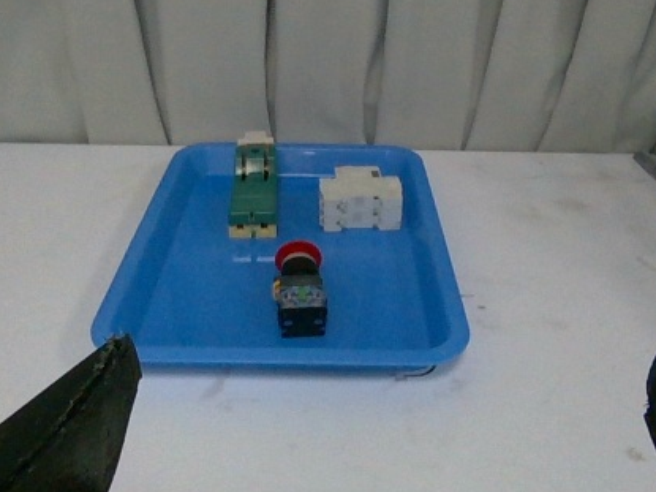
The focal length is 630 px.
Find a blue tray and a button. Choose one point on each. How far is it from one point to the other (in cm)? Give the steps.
Blue tray: at (168, 299), depth ≈ 51.4 cm
Button: at (302, 291), depth ≈ 47.9 cm
Difference across the image ≈ 11.1 cm
Depth difference = 51.4 - 47.9 = 3.5 cm
Total distance = √(difference across the image² + depth difference²) = √(11.1² + 3.5²) = 11.6 cm
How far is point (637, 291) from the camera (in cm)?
53.1
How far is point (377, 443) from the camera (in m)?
0.398
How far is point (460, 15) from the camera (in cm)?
63.9
